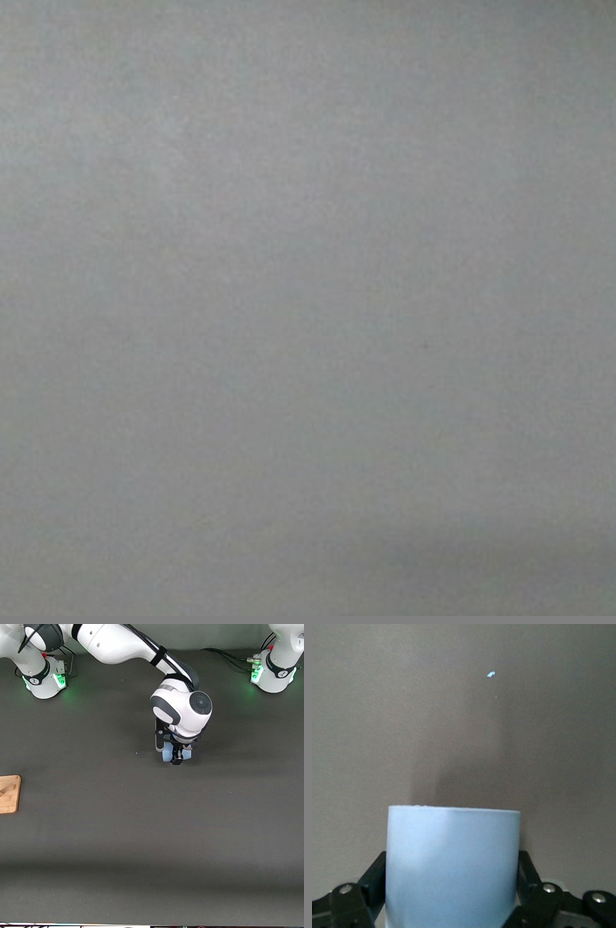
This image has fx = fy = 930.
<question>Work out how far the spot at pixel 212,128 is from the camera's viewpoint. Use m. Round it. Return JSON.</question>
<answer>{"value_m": 0.58}</answer>
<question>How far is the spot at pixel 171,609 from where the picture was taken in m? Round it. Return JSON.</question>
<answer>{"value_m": 0.58}</answer>
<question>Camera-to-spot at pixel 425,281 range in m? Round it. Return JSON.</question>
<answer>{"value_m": 0.58}</answer>
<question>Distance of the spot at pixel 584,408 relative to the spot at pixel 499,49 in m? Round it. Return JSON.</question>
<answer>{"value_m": 0.23}</answer>
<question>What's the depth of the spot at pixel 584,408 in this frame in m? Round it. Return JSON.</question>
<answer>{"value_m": 0.57}</answer>
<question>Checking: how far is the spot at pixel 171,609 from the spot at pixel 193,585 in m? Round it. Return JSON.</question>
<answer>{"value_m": 0.02}</answer>
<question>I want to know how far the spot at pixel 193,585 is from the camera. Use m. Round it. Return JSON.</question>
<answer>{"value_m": 0.58}</answer>
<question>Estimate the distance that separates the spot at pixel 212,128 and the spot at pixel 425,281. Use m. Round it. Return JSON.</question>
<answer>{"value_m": 0.16}</answer>
